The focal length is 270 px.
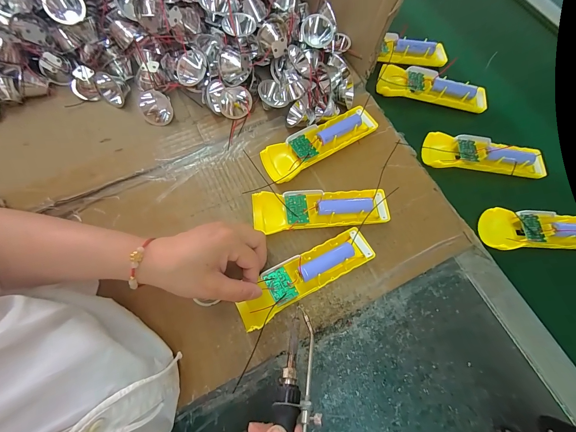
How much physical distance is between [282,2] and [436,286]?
40.6 cm

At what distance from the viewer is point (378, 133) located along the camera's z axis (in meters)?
0.37

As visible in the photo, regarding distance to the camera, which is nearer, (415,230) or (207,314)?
(207,314)

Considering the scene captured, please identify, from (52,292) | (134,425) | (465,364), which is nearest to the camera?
(134,425)

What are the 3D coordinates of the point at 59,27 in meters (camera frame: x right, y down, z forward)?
(-0.273, -0.225, 0.325)

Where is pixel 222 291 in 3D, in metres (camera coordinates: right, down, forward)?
(-0.059, 0.068, 0.246)

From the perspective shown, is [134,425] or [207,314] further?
[207,314]

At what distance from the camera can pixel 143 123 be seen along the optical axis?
358mm

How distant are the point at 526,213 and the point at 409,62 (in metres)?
0.26

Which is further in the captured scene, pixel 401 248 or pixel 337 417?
pixel 401 248

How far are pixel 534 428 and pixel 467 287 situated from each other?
0.13 meters

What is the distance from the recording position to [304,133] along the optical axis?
1.140 ft

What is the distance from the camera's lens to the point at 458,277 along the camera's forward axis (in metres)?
0.31

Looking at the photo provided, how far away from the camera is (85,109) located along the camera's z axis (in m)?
0.36

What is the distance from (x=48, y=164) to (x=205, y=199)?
188 millimetres

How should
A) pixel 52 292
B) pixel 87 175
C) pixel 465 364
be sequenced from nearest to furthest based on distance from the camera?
pixel 52 292
pixel 465 364
pixel 87 175

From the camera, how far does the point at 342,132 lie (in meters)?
0.34

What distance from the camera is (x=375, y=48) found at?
349mm

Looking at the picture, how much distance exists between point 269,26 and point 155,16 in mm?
137

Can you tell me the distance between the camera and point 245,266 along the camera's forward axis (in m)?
0.27

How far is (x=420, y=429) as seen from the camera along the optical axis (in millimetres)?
266

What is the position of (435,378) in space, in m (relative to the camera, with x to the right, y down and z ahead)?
(0.152, 0.167, 0.280)

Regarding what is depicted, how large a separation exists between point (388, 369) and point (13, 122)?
0.53m
